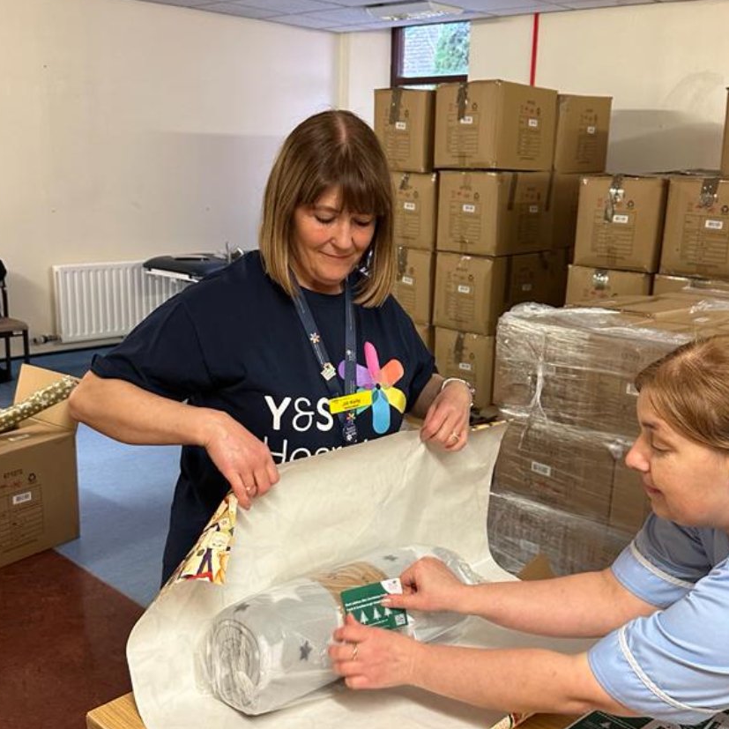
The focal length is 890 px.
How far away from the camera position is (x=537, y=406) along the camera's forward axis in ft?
8.19

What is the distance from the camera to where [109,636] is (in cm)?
280

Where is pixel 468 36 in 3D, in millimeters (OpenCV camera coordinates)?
(809, -2534, 6970)

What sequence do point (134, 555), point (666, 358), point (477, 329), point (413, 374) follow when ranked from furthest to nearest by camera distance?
point (477, 329) → point (134, 555) → point (413, 374) → point (666, 358)

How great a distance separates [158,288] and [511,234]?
12.1 feet

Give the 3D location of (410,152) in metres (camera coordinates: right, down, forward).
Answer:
(0.22, -1.01, 4.27)

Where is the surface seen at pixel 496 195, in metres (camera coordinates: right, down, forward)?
(0.59, -0.75, 3.97)

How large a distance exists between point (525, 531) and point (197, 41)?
18.0 feet

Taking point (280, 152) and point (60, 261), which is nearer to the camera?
point (280, 152)

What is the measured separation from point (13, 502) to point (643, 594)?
2.66 m

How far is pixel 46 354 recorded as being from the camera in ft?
21.2

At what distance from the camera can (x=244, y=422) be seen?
55.1 inches

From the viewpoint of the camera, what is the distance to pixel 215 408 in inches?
55.6

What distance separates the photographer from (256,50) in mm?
7297

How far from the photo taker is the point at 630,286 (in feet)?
12.1

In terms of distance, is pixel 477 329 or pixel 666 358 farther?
pixel 477 329

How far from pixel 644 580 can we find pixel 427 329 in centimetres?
317

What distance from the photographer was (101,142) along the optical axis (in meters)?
6.50

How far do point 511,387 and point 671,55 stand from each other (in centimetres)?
407

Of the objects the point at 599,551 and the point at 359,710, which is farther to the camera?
the point at 599,551

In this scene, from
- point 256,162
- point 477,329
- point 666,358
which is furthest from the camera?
point 256,162

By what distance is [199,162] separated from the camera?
7114mm

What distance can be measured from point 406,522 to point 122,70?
19.3 feet
